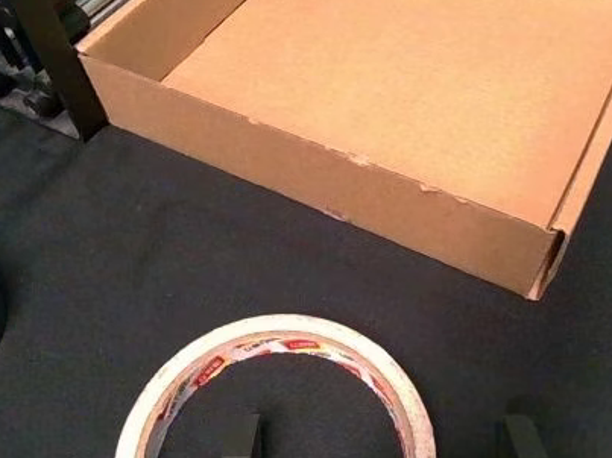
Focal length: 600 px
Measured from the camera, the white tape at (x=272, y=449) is 7.1 inches away.
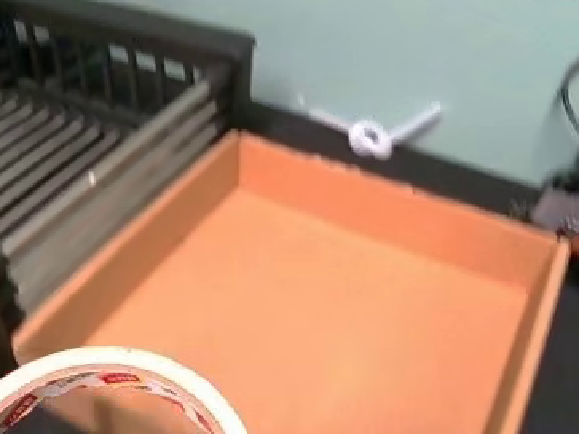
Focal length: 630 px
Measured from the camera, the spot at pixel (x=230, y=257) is 14.3 inches away.
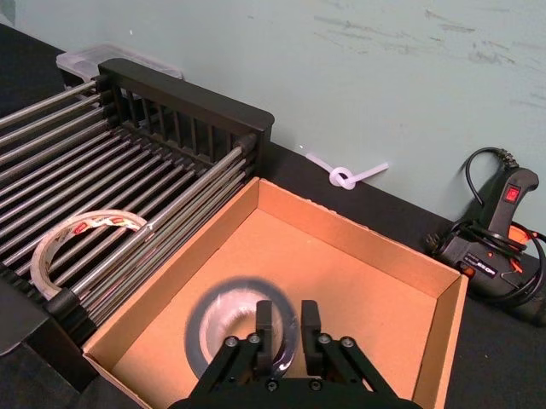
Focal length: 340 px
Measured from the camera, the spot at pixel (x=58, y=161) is 14.2 inches away.
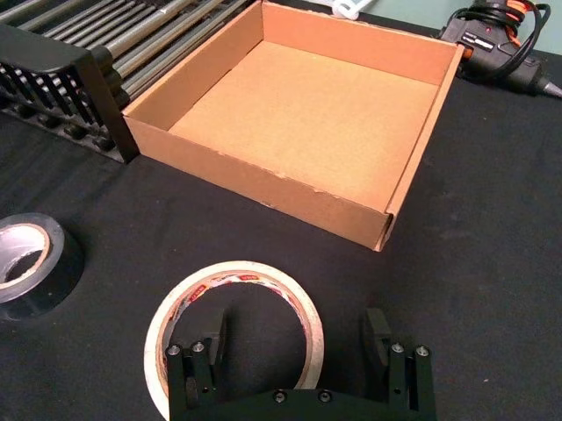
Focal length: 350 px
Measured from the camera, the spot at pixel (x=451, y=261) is 8.3 inches away.
